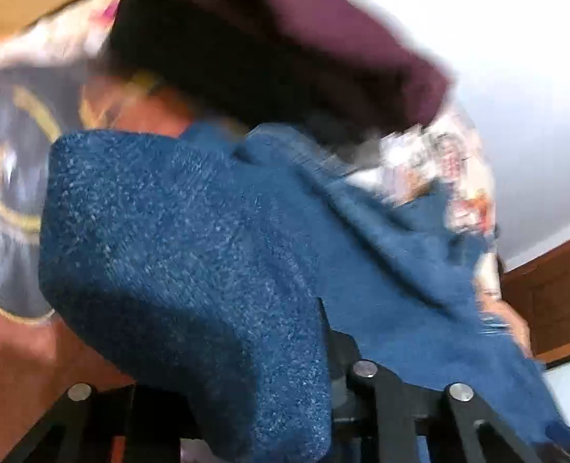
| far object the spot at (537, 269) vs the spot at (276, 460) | the spot at (537, 269) |
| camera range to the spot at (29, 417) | 9.6 cm |
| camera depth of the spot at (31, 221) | 13.3 cm |
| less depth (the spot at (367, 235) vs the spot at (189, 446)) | the spot at (189, 446) |
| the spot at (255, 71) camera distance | 20.5 cm |
